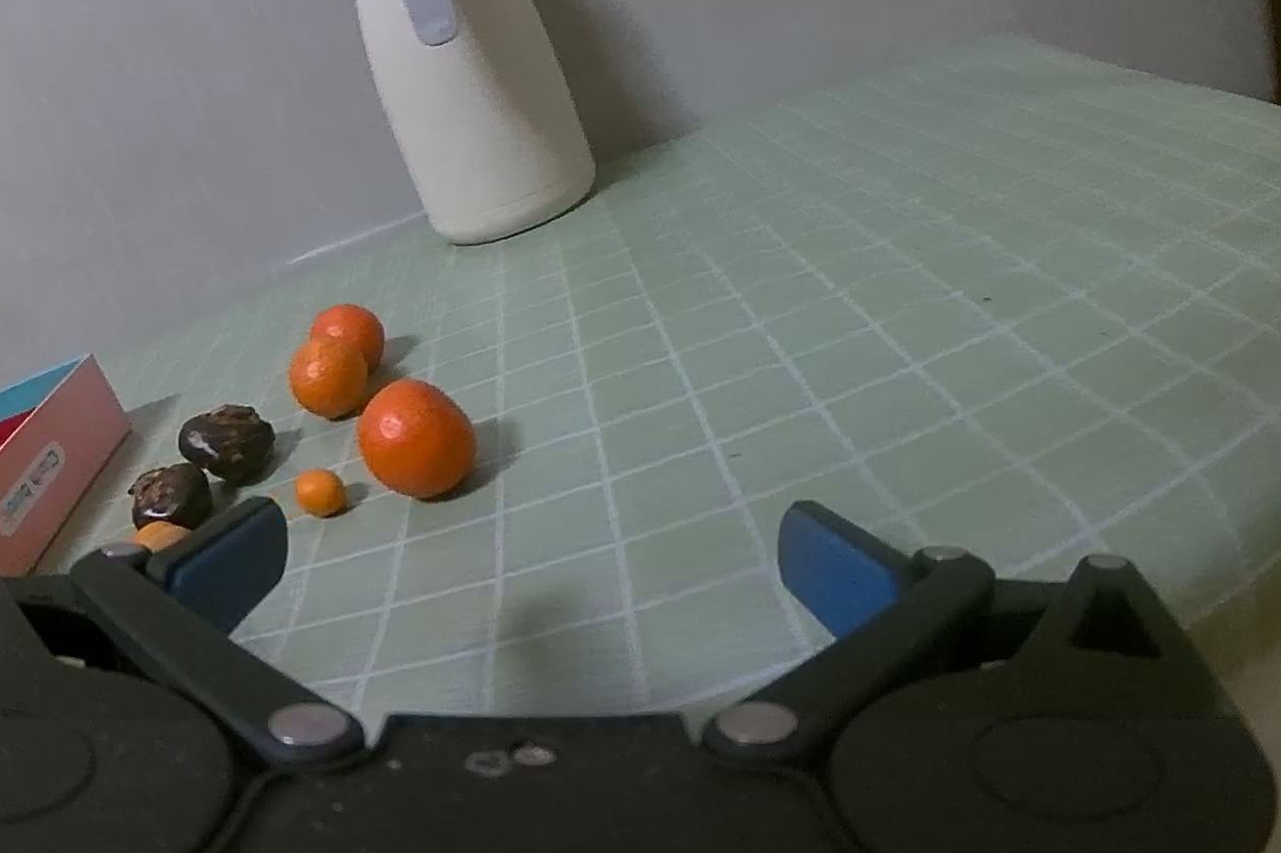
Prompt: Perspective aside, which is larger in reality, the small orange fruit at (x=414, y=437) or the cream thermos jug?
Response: The cream thermos jug.

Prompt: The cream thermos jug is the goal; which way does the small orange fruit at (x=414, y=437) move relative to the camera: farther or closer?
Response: Farther.

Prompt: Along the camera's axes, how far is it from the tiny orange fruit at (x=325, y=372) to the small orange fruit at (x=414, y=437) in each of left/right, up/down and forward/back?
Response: Right 5.9 cm / down 1.7 cm / back 9.5 cm.

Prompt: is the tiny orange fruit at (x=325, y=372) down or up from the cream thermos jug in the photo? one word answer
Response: Down.

